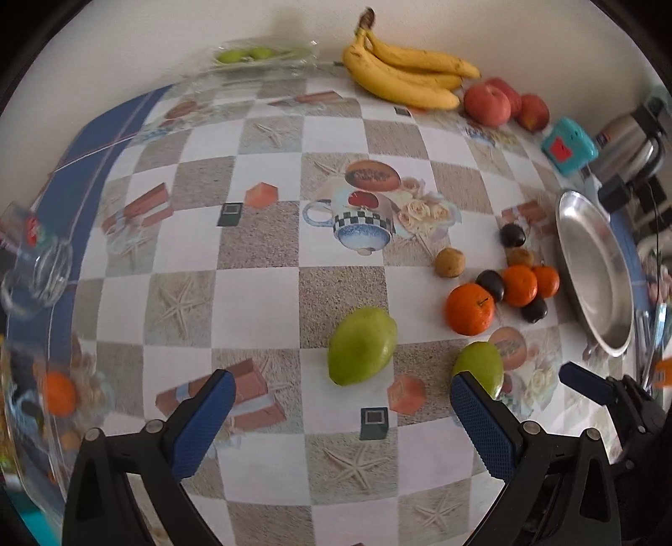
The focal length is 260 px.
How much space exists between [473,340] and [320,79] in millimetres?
388

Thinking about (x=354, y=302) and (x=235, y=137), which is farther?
(x=235, y=137)

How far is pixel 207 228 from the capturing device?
0.641ft

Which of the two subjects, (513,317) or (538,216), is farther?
(538,216)

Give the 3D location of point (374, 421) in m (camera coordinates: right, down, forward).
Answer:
(0.024, 0.090, 0.167)

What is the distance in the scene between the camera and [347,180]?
0.726 ft

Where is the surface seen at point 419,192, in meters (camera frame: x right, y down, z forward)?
(0.076, -0.099, 0.226)

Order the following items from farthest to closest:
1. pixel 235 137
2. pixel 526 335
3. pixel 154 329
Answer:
pixel 235 137, pixel 526 335, pixel 154 329

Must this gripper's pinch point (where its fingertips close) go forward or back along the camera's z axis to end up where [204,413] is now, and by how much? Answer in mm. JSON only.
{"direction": "back", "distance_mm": 54}

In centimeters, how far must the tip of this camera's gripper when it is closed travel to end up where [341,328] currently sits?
3.0

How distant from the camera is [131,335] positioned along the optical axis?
163mm

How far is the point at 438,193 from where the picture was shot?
0.229 meters

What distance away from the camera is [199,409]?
7.5 cm

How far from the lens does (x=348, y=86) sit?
275 mm

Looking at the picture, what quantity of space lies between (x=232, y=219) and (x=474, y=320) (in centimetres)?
20.6

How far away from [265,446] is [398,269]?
168 millimetres

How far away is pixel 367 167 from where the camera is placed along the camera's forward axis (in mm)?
227

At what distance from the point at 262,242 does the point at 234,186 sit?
0.224ft

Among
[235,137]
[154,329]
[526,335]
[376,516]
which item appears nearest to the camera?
[376,516]

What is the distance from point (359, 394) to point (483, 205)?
22.4 cm

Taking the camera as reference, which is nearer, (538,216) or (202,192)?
(202,192)

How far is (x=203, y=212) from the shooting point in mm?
199

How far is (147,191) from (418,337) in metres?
0.297

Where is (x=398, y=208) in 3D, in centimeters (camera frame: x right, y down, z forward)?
(5.2, -7.7, 21.7)

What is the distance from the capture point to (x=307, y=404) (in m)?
0.167

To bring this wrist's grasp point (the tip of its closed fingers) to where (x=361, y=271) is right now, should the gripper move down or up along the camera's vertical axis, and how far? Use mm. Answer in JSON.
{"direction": "up", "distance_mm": 54}

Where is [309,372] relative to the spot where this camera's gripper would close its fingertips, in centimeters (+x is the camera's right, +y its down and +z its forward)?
(-2.1, 1.9, 4.3)
